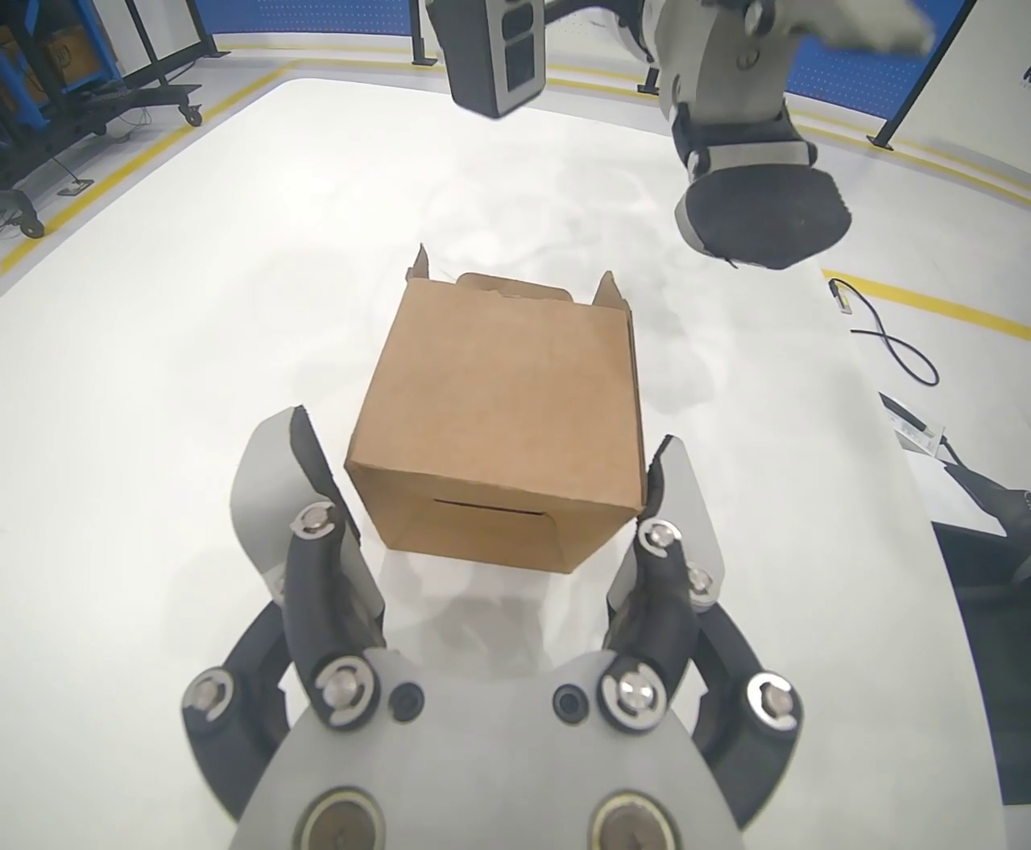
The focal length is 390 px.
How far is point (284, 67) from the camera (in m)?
2.27
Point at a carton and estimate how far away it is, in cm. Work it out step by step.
Pixel: (507, 404)
Edges: (363, 403), (641, 428)
Apparent size = √((641 − 363)² + (428 − 403)²) = 279 px
Real size ≈ 8.2 cm
Depth = focal length × real size / apparent size = 390 × 8.2 / 279 = 11.5 cm
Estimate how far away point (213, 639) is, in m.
0.14
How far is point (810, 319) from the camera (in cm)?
28.5
